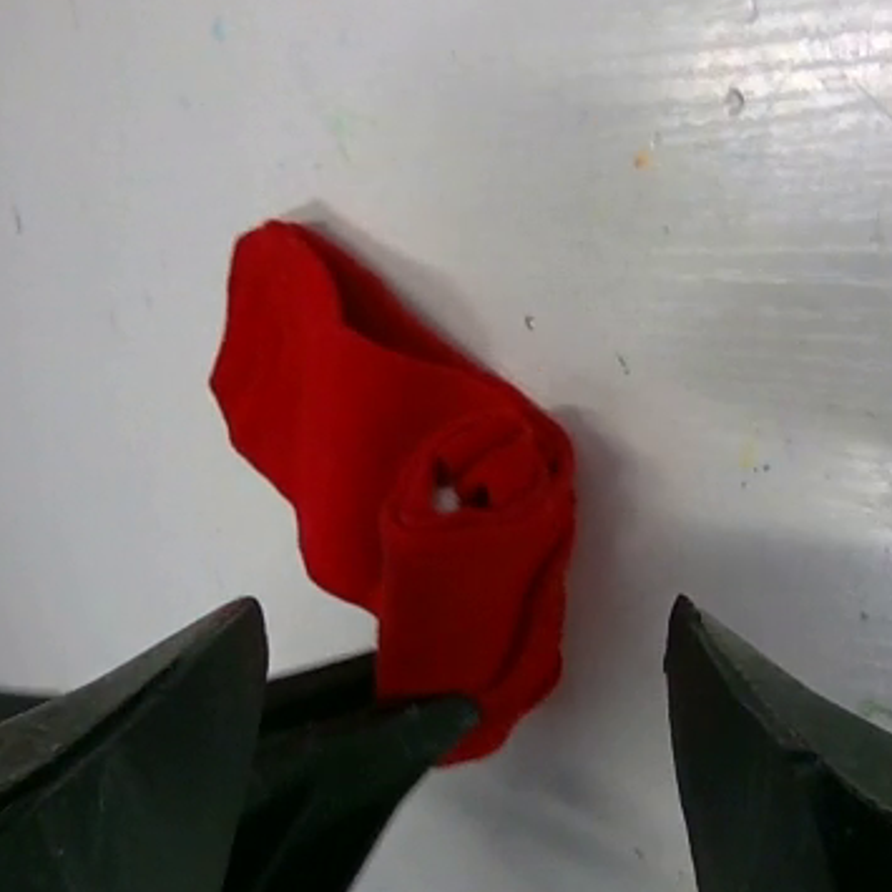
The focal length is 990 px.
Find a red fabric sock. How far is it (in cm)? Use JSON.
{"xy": [368, 418], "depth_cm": 23.7}
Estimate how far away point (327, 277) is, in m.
0.24
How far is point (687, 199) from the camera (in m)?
0.18
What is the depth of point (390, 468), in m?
0.24
